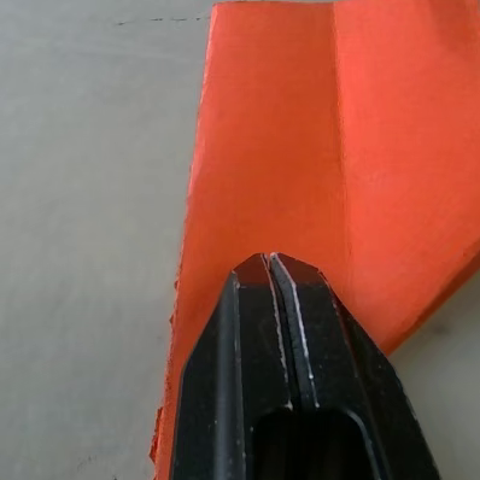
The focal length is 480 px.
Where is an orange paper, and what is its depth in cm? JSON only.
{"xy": [356, 152], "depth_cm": 11.6}
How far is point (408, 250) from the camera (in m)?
0.097
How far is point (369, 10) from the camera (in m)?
0.133
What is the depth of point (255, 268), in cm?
8.8
